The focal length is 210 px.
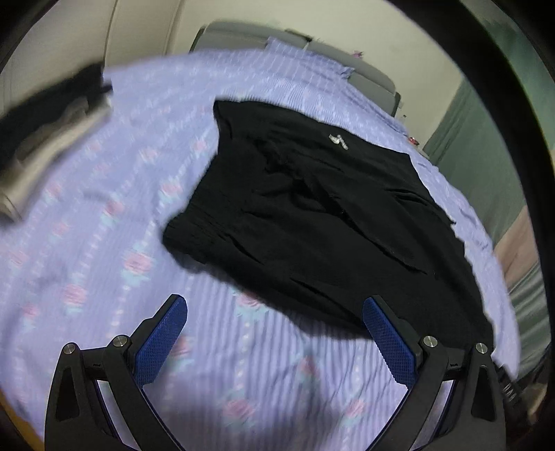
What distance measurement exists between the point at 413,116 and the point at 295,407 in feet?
8.21

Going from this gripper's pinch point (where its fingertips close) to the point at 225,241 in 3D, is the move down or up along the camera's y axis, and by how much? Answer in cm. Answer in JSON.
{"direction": "up", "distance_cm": 3.0}

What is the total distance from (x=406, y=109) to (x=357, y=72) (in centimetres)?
75.1

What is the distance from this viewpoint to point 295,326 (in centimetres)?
14.1

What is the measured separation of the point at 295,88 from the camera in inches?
24.40

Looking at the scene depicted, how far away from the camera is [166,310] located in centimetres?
8.4

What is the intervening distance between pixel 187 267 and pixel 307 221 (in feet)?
0.33

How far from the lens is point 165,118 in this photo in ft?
0.84

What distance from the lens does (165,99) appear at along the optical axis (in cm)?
30.4

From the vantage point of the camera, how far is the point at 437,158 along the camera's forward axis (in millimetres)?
1540

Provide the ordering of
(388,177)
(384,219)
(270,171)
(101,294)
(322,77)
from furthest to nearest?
(322,77) → (388,177) → (384,219) → (270,171) → (101,294)

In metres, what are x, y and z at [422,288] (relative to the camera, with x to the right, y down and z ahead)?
(0.170, 0.061, 0.198)

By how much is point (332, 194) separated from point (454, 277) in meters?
0.24

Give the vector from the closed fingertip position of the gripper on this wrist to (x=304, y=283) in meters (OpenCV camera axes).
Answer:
(0.019, -0.003, 0.006)

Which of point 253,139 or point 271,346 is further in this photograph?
point 253,139

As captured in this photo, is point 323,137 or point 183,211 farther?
point 323,137

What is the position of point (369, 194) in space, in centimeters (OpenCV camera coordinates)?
(12.7, -5.5, 26.2)

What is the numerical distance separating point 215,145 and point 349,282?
0.22 meters

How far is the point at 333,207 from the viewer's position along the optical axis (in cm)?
19.9

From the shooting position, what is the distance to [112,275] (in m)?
0.12

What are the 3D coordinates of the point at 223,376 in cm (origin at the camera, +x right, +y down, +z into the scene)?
(-3.3, 8.9, 11.0)

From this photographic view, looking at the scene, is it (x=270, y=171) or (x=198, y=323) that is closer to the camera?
(x=198, y=323)

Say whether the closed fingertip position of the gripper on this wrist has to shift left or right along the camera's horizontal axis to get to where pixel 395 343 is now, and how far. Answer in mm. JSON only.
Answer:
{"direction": "right", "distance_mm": 49}

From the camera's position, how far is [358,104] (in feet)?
3.78

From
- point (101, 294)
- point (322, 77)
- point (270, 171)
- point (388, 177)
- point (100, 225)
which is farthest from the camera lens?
point (322, 77)

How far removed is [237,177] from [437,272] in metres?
0.30

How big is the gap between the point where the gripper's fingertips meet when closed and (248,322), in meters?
0.03
